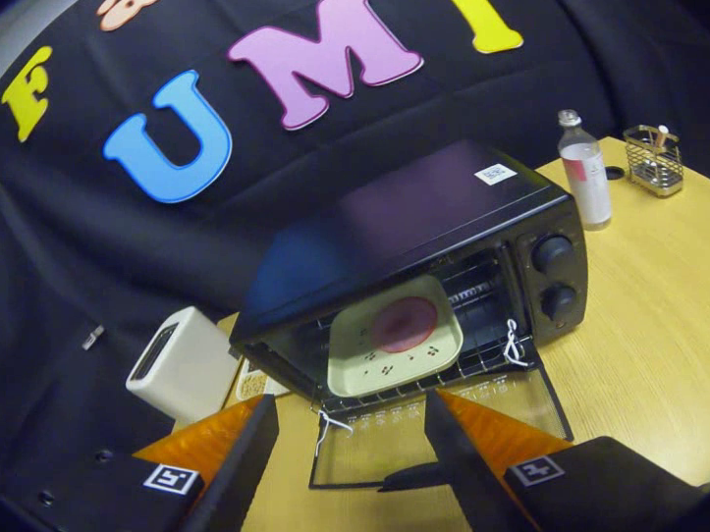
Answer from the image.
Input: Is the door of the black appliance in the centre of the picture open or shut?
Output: The door of the black appliance is open.
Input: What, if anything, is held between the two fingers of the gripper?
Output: Nothing
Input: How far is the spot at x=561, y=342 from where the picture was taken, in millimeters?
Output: ~299 mm
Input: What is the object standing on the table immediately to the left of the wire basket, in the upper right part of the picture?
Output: A clear bottle with a label
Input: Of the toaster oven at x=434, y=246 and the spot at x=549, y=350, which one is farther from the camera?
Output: the spot at x=549, y=350
